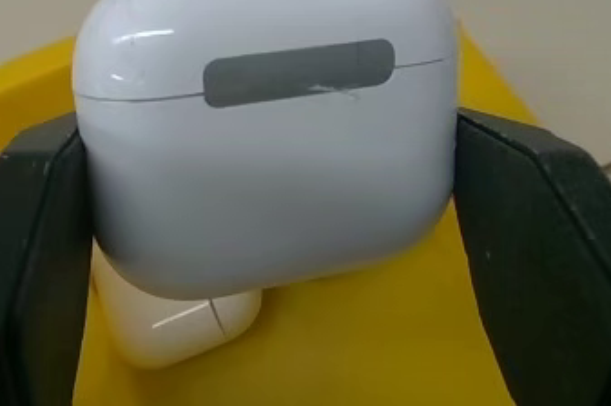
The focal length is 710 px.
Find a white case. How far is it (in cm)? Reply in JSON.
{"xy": [260, 113], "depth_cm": 8.5}
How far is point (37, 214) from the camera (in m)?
0.072
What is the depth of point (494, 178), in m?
0.086
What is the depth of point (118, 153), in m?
0.084
